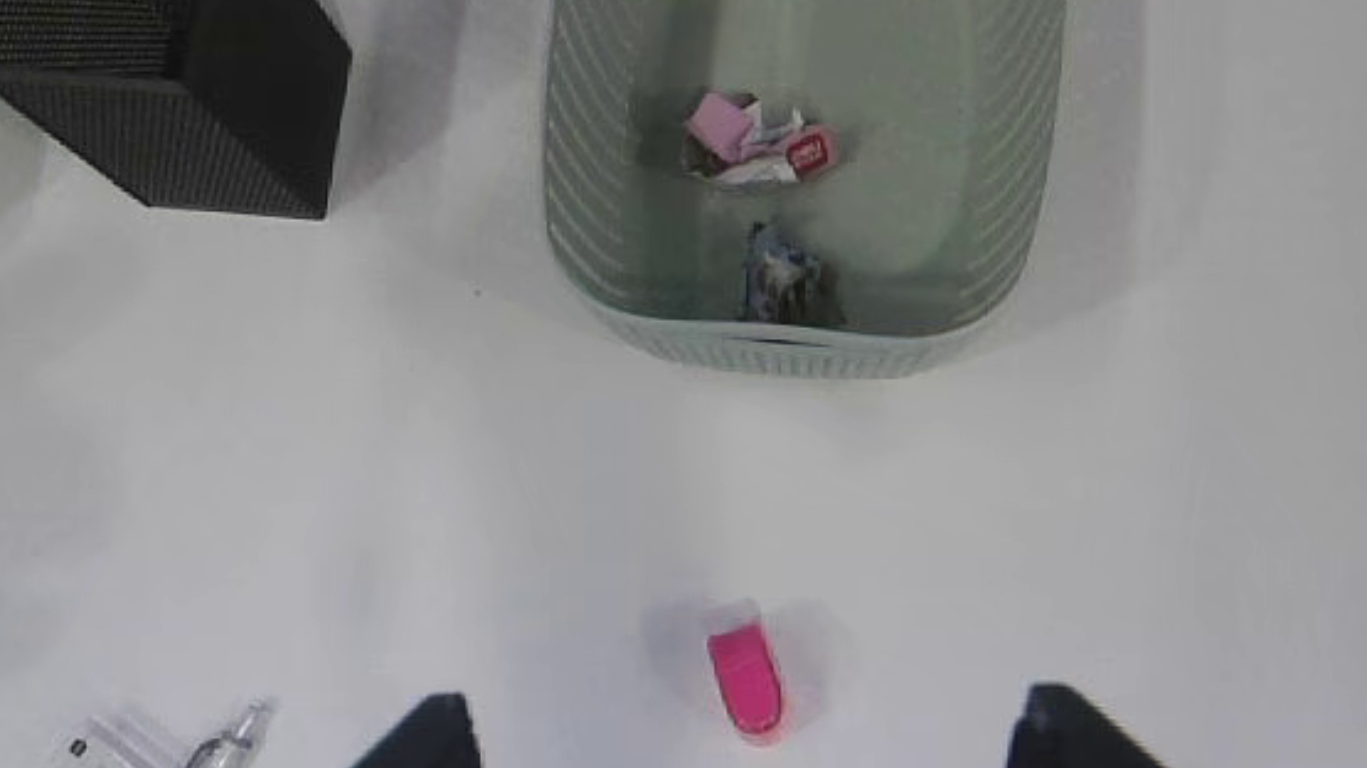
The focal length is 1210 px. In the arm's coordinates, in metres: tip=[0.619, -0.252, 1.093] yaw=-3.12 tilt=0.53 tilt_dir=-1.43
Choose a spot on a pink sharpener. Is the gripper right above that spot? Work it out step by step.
Pink sharpener: pixel (745, 663)
Going straight down, the gripper lands at: (781, 625)
Offset right in the image ≈ -0.012 m
Offset up in the image ≈ -0.011 m
Image right, in the arm's axes = (cos(yaw), sin(yaw)) = (cos(-3.12), sin(-3.12)) = (-1.000, -0.022)
Image up, in the arm's axes = (-sin(yaw), cos(yaw)) = (0.022, -1.000)
Move = offset right × image right + offset up × image up = -0.012 × (-1.000, -0.022) + (-0.011) × (0.022, -1.000) = (0.012, 0.011) m
New position = tip + move = (0.619, -0.252) + (0.012, 0.011) = (0.631, -0.241) m
Distance to move = √(0.012² + 0.011²) = 0.016 m
Lined up (within 0.02 m)? 0.016 < 0.02, so yes
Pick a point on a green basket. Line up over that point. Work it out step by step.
Green basket: pixel (915, 38)
Going straight down, the gripper lands at: (781, 625)
Offset right in the image ≈ 0.054 m
Offset up in the image ≈ 0.223 m
Image right, in the arm's axes = (cos(yaw), sin(yaw)) = (cos(-3.12), sin(-3.12)) = (-1.000, -0.022)
Image up, in the arm's axes = (-sin(yaw), cos(yaw)) = (0.022, -1.000)
Move = offset right × image right + offset up × image up = 0.054 × (-1.000, -0.022) + 0.223 × (0.022, -1.000) = (-0.049, -0.224) m
New position = tip + move = (0.619, -0.252) + (-0.049, -0.224) = (0.570, -0.476) m
Distance to move = √((-0.049)² + (-0.224)²) = 0.229 m
Lined up before the move (within 0.02 m)? 0.229 ≥ 0.02, so no
